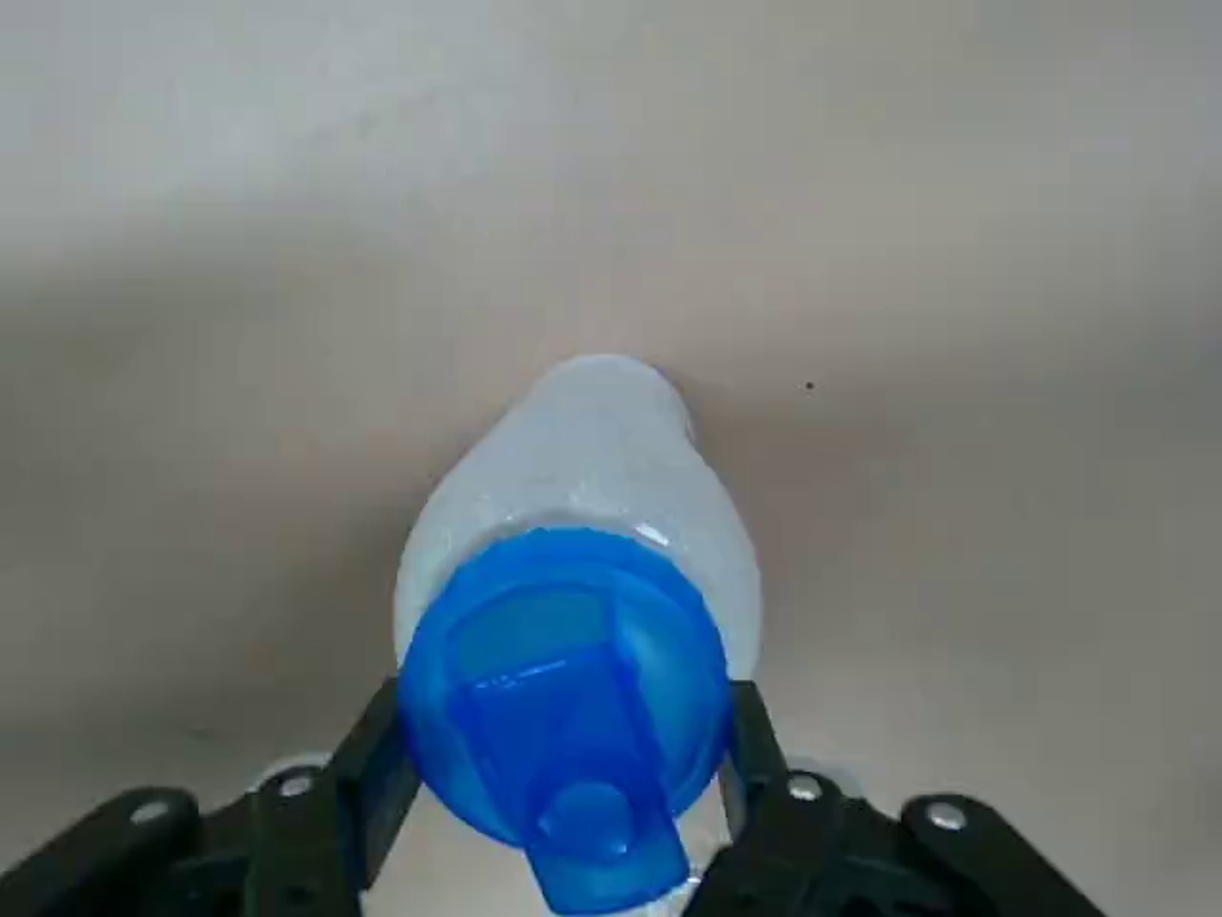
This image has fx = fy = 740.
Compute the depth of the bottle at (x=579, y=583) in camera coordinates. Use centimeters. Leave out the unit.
13.2
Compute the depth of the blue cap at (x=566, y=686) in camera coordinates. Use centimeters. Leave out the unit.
12.6
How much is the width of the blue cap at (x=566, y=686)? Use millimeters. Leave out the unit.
59
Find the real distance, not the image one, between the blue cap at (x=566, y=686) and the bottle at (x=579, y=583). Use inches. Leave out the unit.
0.7
